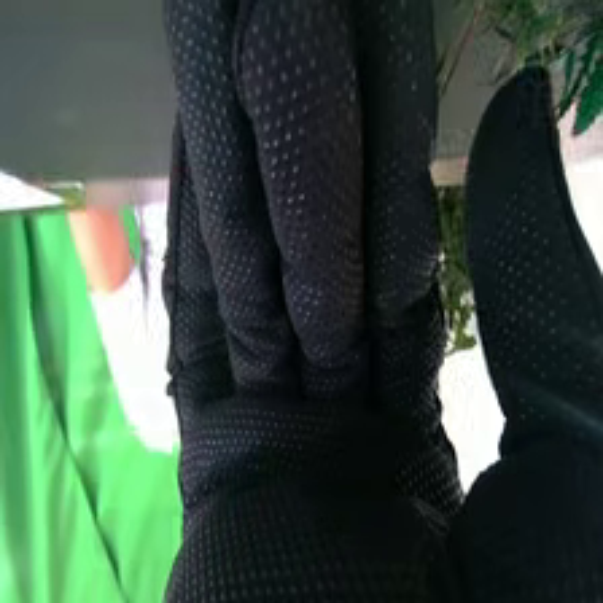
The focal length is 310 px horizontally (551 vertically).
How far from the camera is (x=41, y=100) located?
124 mm

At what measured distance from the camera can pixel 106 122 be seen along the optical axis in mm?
141

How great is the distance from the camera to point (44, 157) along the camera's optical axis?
0.562 feet

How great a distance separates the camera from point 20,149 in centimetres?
15.9

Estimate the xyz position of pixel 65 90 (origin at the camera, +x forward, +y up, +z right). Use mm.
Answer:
(118, 46, -93)

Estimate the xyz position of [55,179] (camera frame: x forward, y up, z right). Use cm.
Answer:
(20.2, 4.6, -16.8)

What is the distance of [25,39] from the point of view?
9.5 centimetres

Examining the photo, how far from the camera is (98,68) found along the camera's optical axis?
109 mm

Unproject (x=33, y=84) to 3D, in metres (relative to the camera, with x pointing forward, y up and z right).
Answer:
(0.115, 0.046, -0.103)

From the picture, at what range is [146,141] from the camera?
6.42 inches

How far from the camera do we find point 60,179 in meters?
0.202

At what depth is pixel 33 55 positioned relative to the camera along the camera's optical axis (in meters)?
0.101
